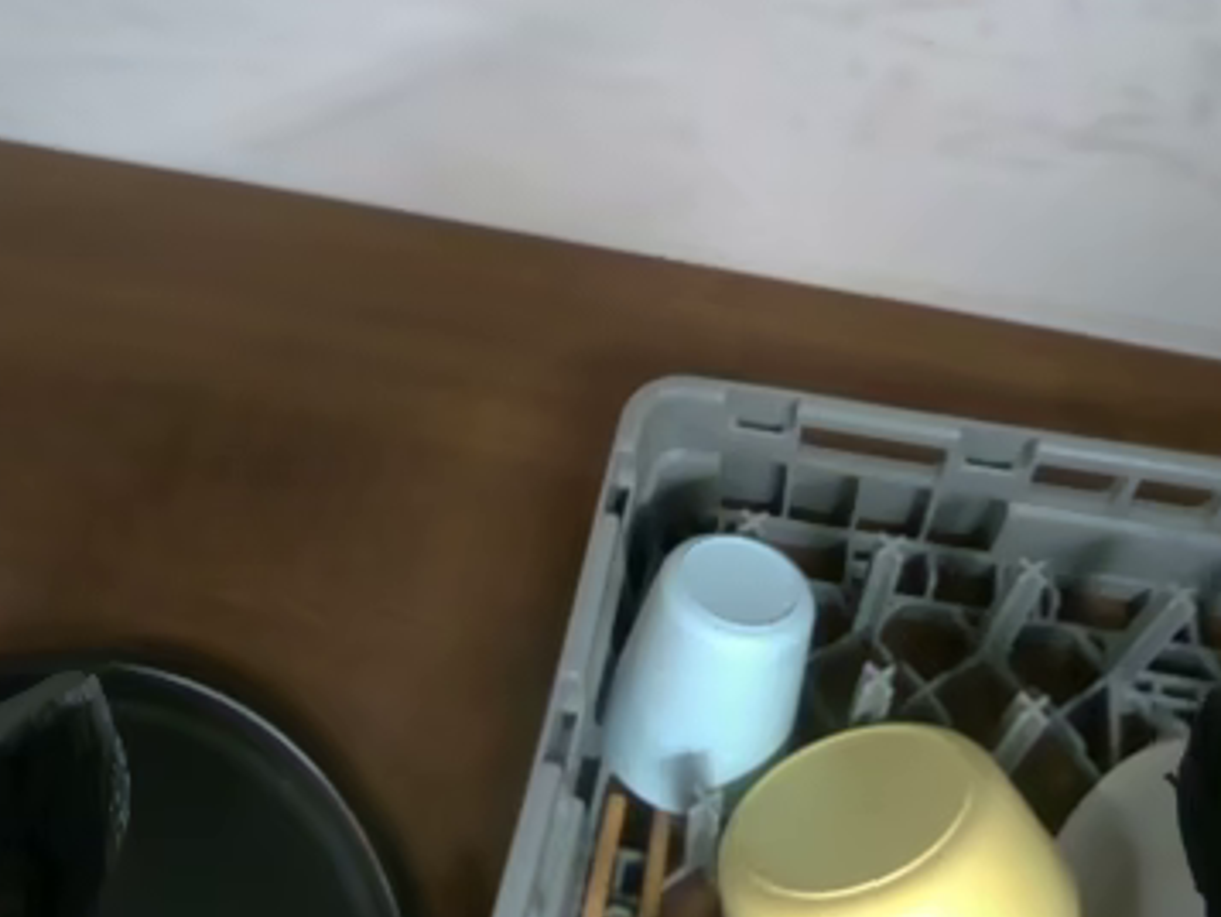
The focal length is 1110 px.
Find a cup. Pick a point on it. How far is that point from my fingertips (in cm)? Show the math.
Where the fingertips would meet: at (644, 737), depth ≈ 9.5 cm
Cup: at (713, 658), depth ≈ 38.0 cm
Forward = object depth − fingertip depth = 38.0 − 9.5 = 28.5 cm
Right of the fingertips ≈ 2.3 cm
Down from the fingertips ≈ 7.8 cm
Total distance = √(forward² + right² + down²) = √(28.5² + 2.3² + 7.8²) = 29.6 cm
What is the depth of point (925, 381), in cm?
58.4
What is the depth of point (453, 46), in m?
0.562
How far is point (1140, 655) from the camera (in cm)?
45.6
